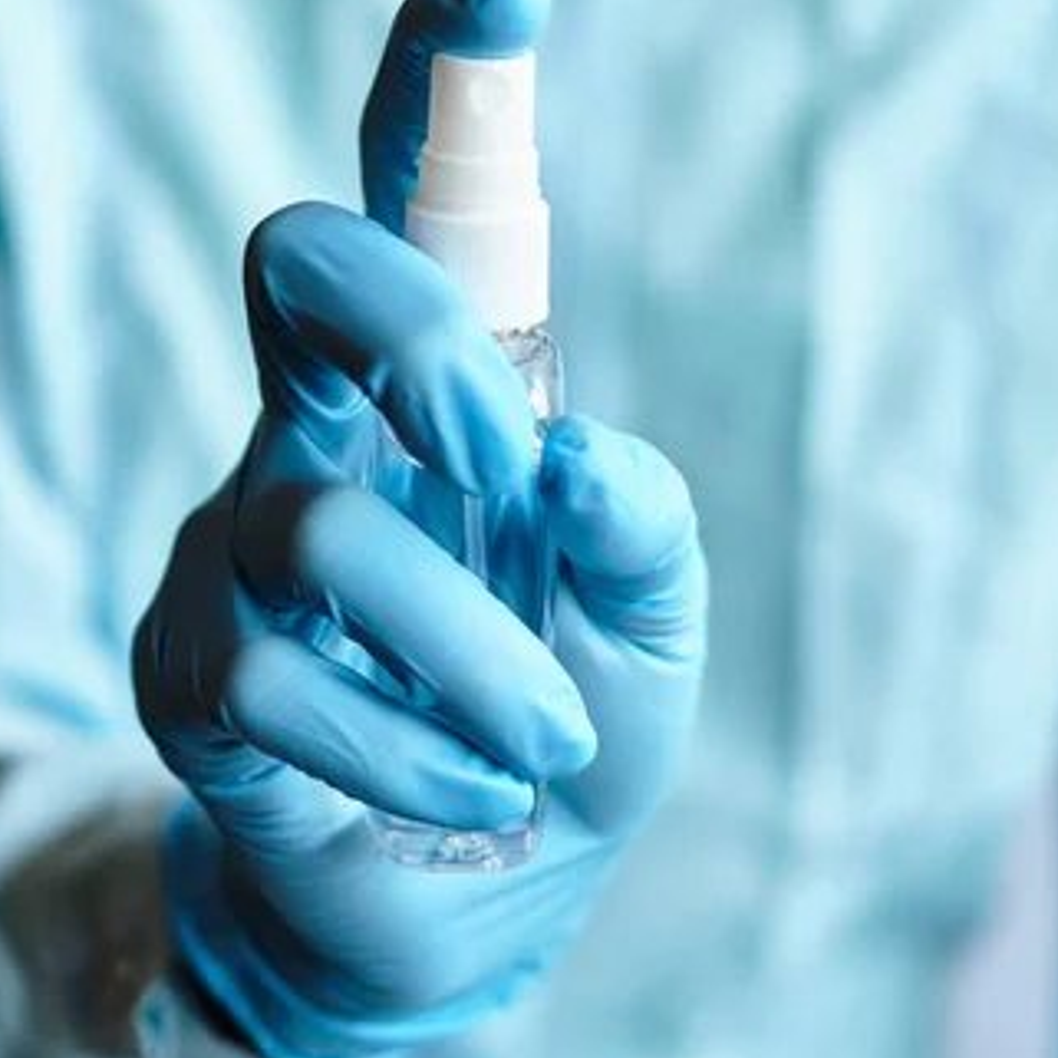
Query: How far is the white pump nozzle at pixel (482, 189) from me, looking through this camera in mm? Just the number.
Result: 583
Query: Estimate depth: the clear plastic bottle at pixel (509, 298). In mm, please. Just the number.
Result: 595
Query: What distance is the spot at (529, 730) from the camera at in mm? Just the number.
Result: 601
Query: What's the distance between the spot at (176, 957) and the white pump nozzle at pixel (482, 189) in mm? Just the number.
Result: 203
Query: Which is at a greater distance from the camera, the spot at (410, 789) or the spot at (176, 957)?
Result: spot at (176, 957)
